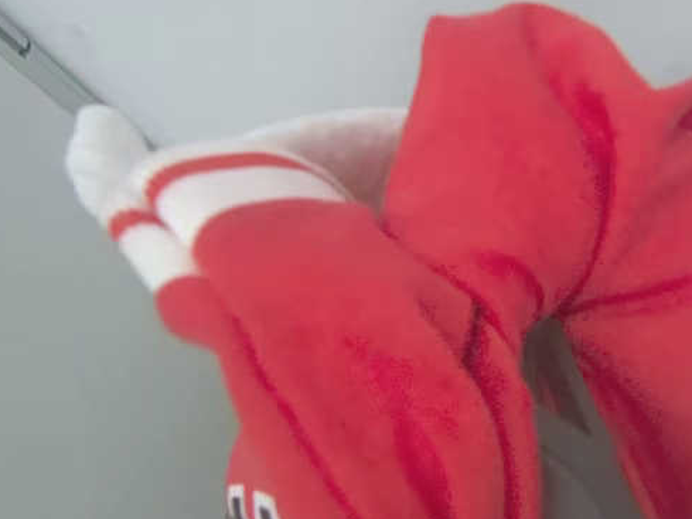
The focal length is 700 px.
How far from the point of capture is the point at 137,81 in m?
0.645

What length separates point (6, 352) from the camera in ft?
1.811

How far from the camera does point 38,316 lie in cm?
57.9

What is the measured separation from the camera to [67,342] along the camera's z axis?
59.6 cm

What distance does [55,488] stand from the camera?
1.873 feet

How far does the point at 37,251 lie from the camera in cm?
58.7

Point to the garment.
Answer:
(498, 286)
